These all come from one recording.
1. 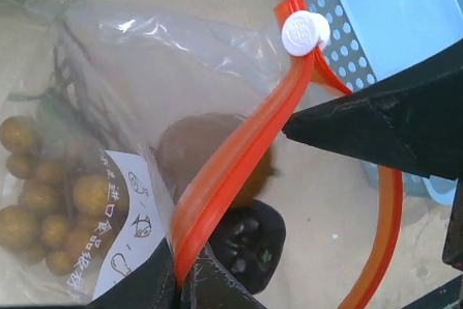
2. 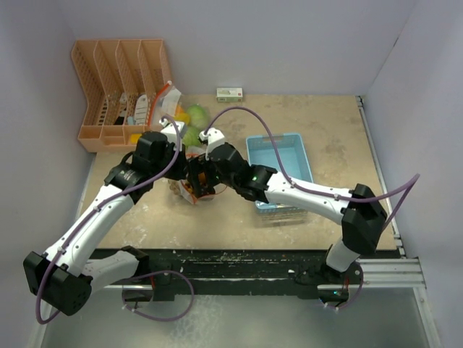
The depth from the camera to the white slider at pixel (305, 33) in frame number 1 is fourteen centimetres.
